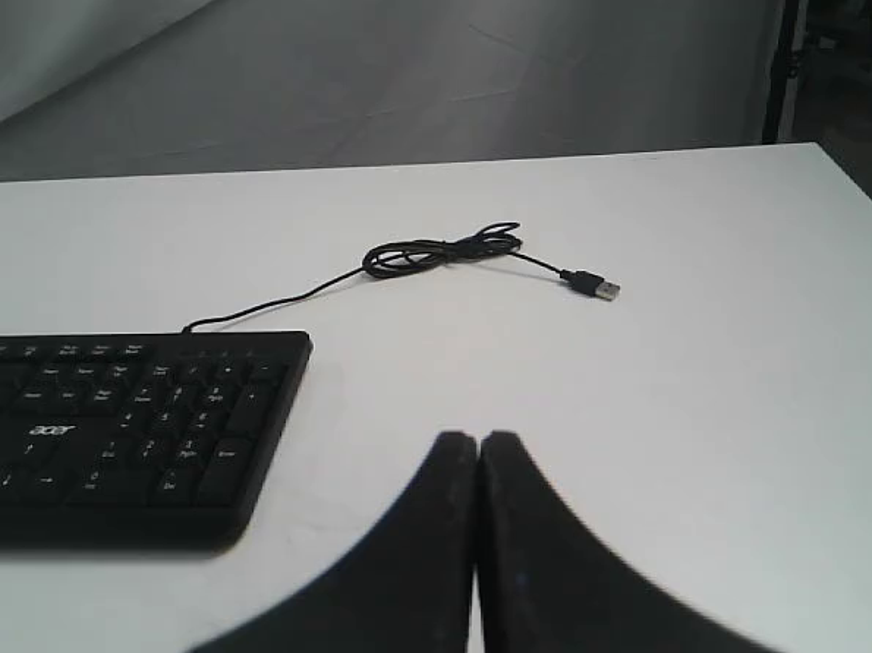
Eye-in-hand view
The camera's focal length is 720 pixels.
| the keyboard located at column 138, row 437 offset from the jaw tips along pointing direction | 21.4 cm |
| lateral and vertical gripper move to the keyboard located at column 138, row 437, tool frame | 16.0 cm to the left, 10.5 cm down |
